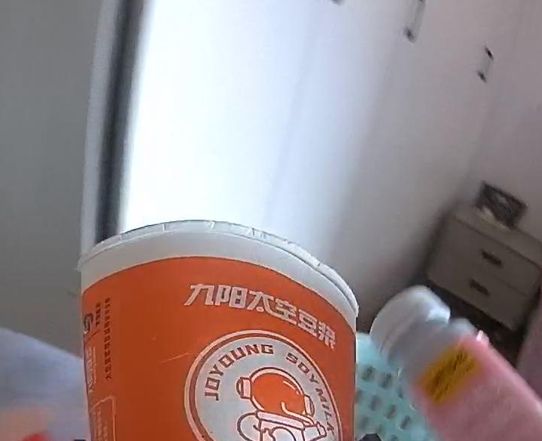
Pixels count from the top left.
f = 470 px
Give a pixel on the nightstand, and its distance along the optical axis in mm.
(x=485, y=260), 1897mm
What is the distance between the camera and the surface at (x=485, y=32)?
That's 1497mm.
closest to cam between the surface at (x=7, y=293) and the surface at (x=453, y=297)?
I'd say the surface at (x=7, y=293).
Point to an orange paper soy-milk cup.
(x=221, y=427)
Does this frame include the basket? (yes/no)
yes
